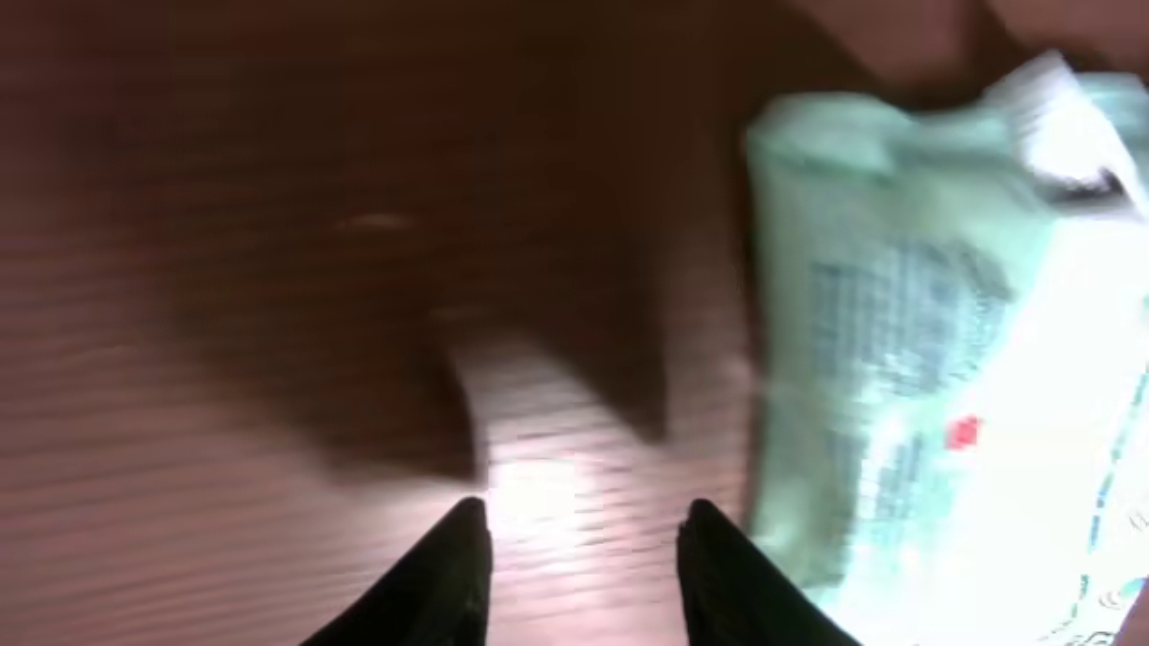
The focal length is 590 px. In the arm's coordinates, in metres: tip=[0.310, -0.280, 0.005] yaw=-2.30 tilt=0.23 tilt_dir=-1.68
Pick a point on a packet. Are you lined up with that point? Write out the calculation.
Packet: pixel (932, 359)
Going straight down, the gripper lands at: (560, 485)
Gap right in the image ≈ 0.046 m
Gap up in the image ≈ 0.033 m
Image right, in the arm's axes = (cos(yaw), sin(yaw)) = (cos(-2.30), sin(-2.30)) = (-0.666, -0.746)
Image up, in the arm's axes = (-sin(yaw), cos(yaw)) = (0.746, -0.666)
Move = gap right × image right + gap up × image up = 0.046 × (-0.666, -0.746) + 0.033 × (0.746, -0.666) = (-0.006, -0.056) m
Target = tip + move = (0.310, -0.280) + (-0.006, -0.056) = (0.304, -0.336) m
Distance to move = √((-0.006)² + (-0.056)²) = 0.056 m
Lined up (within 0.02 m)? 0.056 ≥ 0.02, so no
